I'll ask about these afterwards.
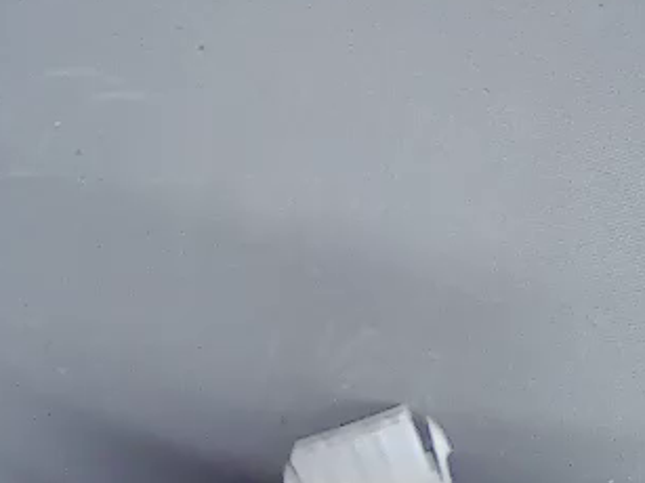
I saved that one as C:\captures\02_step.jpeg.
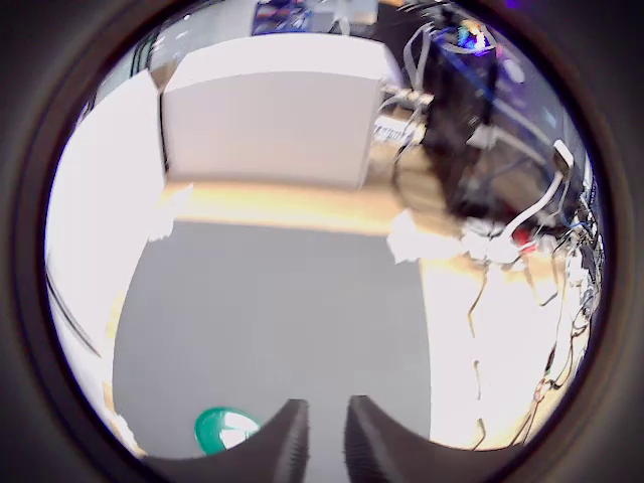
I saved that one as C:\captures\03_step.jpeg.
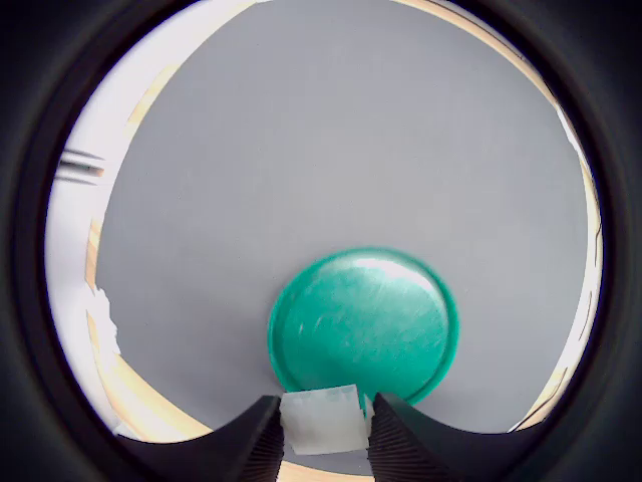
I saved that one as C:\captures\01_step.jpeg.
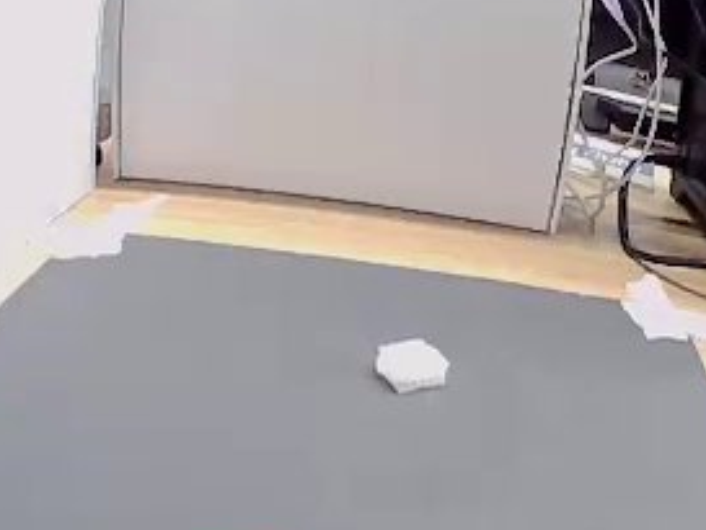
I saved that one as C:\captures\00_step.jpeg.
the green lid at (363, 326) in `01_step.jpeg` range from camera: 11.7 centimetres
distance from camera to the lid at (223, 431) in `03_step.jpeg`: 19.6 centimetres
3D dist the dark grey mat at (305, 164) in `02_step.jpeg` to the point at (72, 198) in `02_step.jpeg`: 4.9 centimetres
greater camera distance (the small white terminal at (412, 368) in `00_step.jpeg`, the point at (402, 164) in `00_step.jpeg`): The point at (402, 164) in `00_step.jpeg`
